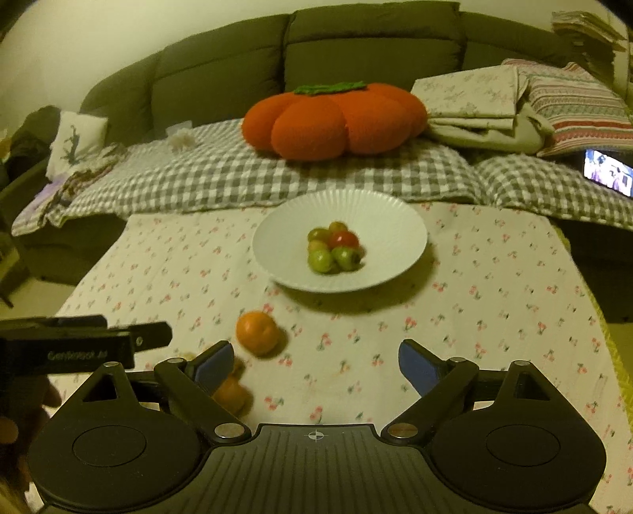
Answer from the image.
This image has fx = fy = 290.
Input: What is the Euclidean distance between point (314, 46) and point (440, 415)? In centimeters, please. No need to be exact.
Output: about 105 cm
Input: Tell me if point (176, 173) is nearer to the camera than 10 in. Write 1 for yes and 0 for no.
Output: 0
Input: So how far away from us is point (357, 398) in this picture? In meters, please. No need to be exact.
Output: about 0.23 m
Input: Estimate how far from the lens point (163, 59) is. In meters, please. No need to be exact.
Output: about 0.87 m
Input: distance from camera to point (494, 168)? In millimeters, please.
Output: about 478 mm
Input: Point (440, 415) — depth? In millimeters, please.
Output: about 62 mm
